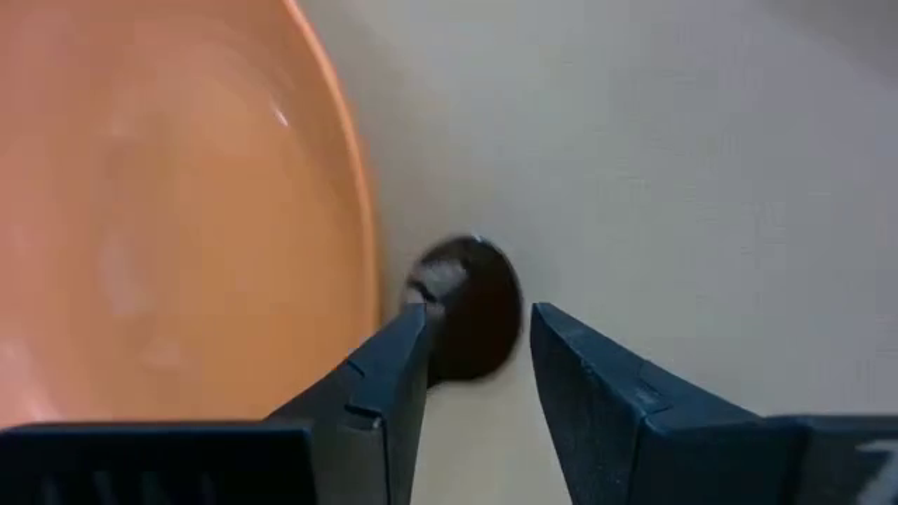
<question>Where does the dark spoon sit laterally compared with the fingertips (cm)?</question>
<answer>left by 0.3 centimeters</answer>
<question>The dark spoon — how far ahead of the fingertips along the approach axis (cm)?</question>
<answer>2.4 centimeters</answer>
